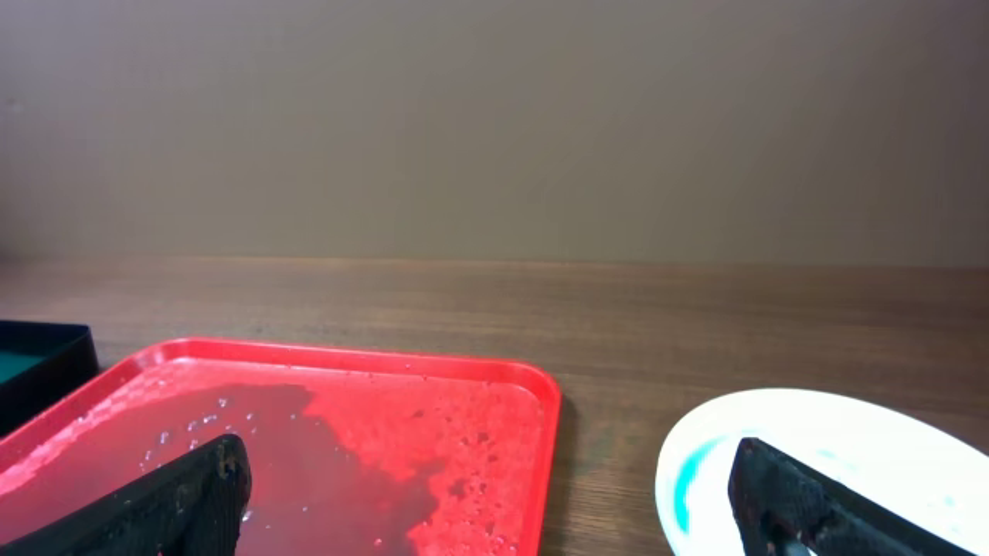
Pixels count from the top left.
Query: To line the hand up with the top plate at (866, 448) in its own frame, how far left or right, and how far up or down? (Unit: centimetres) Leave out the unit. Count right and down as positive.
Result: [23.1, 15.3]
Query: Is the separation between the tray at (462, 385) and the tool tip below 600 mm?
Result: Yes.
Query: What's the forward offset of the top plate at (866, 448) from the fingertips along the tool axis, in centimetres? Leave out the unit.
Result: 16.4
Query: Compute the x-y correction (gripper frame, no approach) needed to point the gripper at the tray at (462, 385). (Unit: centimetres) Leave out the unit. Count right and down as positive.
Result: [-2.4, 18.3]
